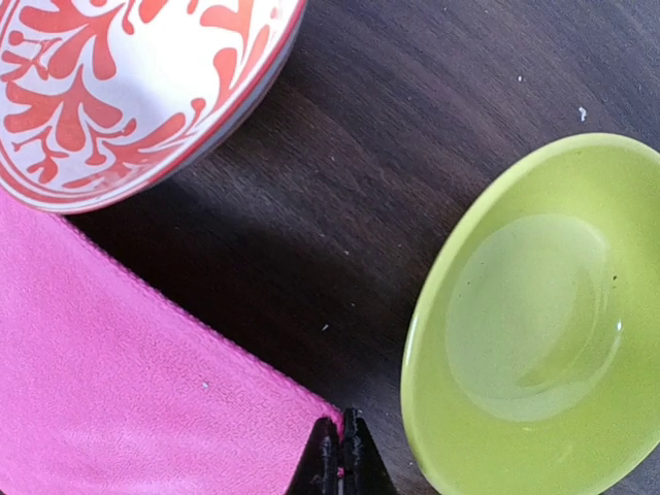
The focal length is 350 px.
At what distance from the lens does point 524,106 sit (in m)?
0.114

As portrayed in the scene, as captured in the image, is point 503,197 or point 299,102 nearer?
point 503,197

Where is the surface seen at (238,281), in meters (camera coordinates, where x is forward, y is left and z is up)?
(0.123, 0.035, -0.013)

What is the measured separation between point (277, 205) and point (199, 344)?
6.0 centimetres

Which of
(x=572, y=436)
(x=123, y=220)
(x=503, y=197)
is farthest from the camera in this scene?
(x=123, y=220)

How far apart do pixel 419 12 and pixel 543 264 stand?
10.6 centimetres

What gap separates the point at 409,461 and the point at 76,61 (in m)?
0.209

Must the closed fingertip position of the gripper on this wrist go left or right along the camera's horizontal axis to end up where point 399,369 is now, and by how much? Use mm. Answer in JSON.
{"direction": "right", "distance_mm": 23}

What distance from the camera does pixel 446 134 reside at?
0.116 metres

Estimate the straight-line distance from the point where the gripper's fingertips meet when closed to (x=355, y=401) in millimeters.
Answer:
34

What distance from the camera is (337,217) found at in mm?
120

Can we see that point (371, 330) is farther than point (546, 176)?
Yes

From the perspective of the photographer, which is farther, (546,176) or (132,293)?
(132,293)

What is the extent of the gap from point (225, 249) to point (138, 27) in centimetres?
9.4

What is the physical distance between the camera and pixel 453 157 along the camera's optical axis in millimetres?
117

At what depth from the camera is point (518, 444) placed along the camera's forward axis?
9.7cm

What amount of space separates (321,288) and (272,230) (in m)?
0.026

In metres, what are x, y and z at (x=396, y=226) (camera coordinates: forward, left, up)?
(0.120, -0.021, 0.007)

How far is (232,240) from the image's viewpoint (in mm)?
122

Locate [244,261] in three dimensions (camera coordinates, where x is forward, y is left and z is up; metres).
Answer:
(0.123, 0.032, -0.006)

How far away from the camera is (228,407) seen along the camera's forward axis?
0.123 meters

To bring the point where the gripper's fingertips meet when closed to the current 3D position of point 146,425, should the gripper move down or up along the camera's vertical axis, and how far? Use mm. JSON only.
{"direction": "down", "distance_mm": 26}

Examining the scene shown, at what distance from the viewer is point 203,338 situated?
0.392ft

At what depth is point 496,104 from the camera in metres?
0.115

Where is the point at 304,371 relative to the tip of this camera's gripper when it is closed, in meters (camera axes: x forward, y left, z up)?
(0.033, 0.013, 0.007)

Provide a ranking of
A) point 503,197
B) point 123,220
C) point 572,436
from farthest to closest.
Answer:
point 123,220 > point 572,436 > point 503,197

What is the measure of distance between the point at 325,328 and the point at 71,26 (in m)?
0.151
